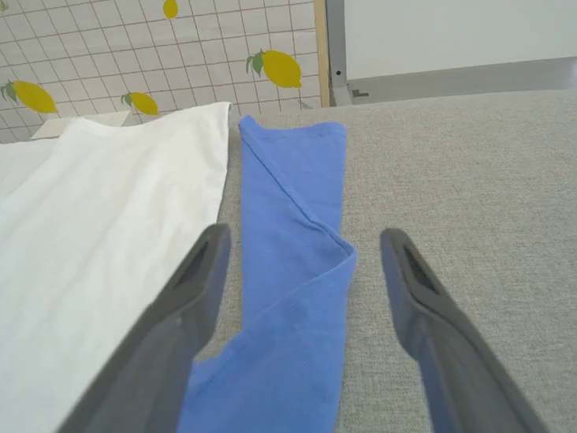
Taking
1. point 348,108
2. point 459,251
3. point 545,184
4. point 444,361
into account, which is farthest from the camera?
point 348,108

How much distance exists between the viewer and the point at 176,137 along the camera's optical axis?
0.361 m

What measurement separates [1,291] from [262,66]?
73.8 cm

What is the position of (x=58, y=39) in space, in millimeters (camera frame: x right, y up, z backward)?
(-504, 389, -827)

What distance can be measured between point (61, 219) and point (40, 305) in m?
0.081

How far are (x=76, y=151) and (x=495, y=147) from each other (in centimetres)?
37.4

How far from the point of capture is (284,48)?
0.833 meters

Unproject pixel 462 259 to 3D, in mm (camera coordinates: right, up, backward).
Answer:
(102, -25, -228)

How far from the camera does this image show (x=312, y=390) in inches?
6.65

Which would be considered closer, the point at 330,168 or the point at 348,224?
the point at 348,224

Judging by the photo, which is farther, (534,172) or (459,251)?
(534,172)

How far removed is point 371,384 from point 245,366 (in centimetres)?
6.0

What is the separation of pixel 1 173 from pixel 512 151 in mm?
455

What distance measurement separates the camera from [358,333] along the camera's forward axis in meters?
0.202

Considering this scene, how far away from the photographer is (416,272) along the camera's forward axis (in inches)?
3.63

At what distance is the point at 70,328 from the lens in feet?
0.727

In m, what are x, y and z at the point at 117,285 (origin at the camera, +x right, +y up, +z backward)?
(-0.105, -0.042, -0.240)

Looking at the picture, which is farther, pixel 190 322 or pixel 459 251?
pixel 459 251

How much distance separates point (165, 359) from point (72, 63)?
0.999m

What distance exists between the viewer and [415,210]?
261 millimetres

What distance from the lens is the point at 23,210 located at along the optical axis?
1.007ft

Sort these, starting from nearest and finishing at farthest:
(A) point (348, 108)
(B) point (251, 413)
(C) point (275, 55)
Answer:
(B) point (251, 413) → (A) point (348, 108) → (C) point (275, 55)

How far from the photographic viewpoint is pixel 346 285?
19.1cm
